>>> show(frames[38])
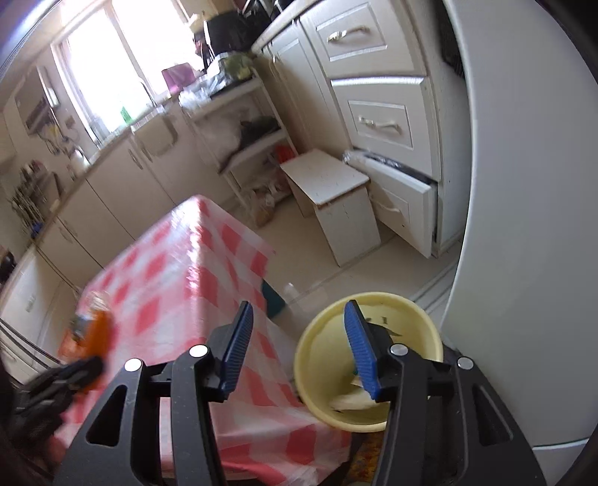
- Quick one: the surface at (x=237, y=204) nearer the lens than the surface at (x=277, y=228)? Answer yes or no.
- No.
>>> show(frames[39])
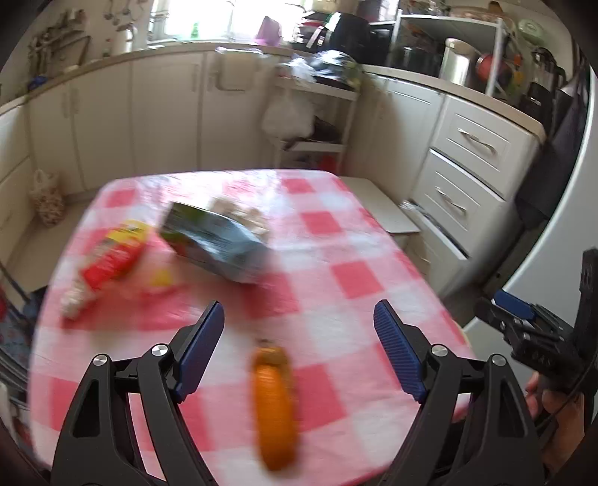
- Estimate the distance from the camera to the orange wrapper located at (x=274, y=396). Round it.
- ~13 centimeters.
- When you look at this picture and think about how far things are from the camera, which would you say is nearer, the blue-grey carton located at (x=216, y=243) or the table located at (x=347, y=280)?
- The blue-grey carton.
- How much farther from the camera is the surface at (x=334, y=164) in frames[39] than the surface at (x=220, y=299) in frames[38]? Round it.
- 85 centimeters.
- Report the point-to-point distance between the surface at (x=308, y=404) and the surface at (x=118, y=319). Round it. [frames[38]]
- ~33 centimeters.
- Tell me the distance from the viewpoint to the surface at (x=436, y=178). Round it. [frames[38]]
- ~41 centimeters.
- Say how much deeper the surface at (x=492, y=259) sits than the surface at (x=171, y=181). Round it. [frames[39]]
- ~41 centimeters.
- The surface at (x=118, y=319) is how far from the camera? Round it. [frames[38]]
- ~29 centimeters.
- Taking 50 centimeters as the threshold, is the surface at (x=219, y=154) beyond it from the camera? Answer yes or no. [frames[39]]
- Yes.
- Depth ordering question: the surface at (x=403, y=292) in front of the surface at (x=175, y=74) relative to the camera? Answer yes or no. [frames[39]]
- Yes.
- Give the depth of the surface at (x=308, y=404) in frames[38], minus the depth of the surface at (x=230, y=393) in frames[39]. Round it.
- 12 centimeters.
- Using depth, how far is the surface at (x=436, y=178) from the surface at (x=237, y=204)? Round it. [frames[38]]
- ~110 centimeters.
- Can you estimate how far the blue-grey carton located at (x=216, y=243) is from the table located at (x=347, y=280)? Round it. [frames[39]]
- ~15 centimeters.
